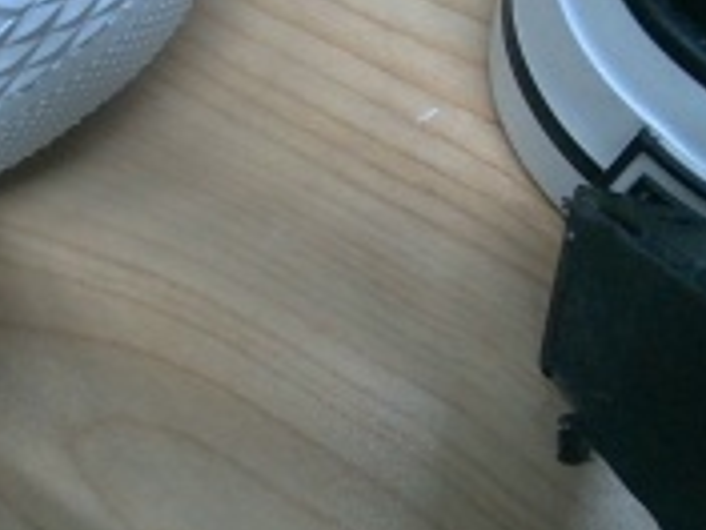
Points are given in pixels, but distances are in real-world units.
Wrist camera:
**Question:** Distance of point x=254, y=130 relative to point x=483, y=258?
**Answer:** That's roughly 3.5 cm.

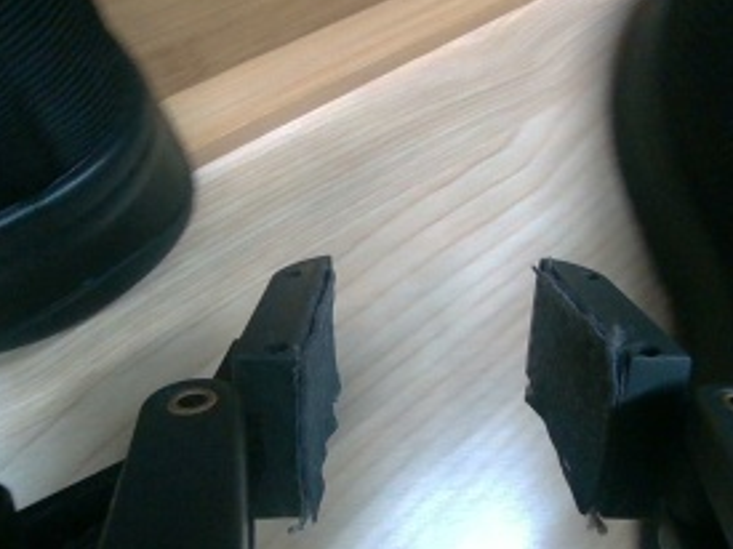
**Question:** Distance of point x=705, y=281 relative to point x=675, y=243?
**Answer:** That's roughly 1.8 cm.

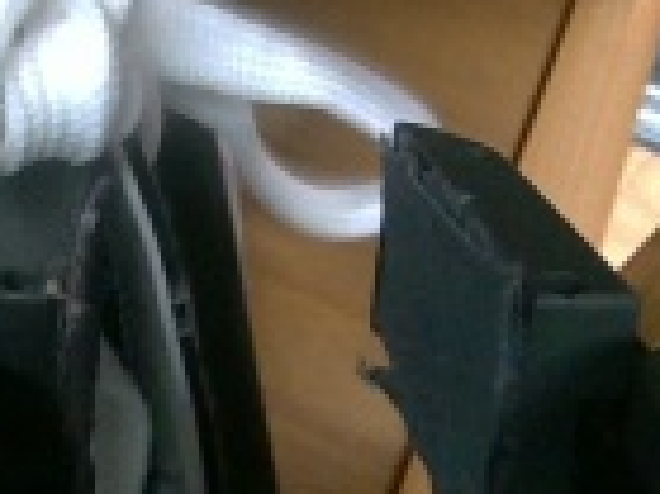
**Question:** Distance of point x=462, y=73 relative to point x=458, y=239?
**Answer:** That's roughly 15.1 cm.

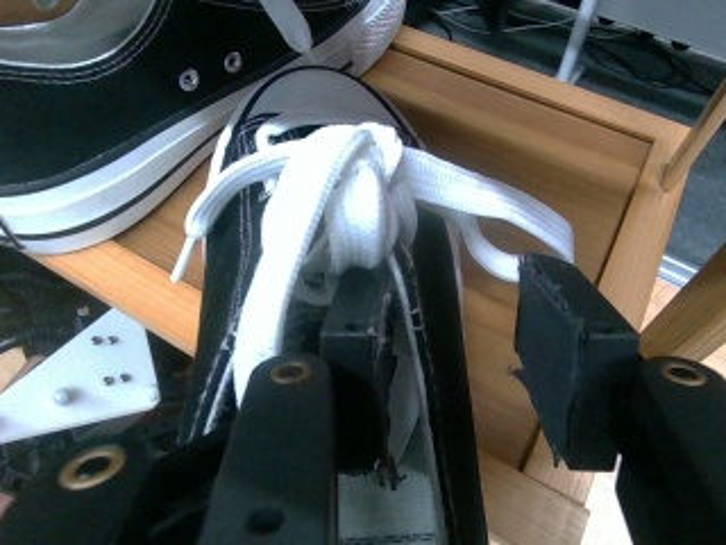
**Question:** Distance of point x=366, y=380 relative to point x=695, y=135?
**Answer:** That's roughly 20.6 cm.

